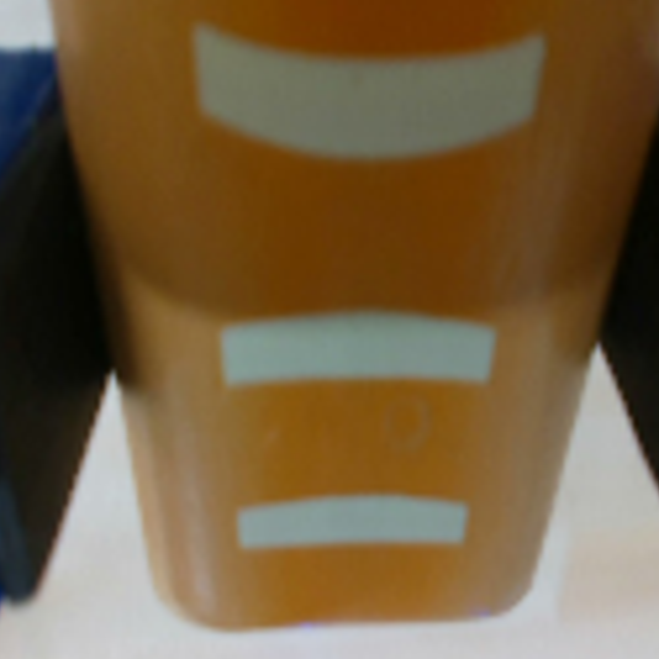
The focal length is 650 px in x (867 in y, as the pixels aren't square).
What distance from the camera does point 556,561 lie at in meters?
0.20

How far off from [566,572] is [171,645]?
0.13 meters

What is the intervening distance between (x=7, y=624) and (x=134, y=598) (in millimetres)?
40

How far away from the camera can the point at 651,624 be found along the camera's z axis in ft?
0.73

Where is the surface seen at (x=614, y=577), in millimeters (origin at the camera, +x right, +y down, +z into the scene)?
(90, 59, 208)

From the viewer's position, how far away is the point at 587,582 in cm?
20.8

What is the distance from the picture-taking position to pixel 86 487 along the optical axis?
17.4 cm

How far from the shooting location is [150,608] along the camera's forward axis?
20.2cm

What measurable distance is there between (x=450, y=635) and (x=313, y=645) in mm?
46

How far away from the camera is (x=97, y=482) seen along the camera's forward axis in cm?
17.3

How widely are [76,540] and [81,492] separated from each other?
0.02 meters

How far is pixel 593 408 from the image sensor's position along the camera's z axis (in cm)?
17.1

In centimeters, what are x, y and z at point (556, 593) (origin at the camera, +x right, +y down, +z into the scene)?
(7.3, 6.3, 21.0)

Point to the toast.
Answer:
(366, 313)

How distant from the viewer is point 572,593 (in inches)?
8.29
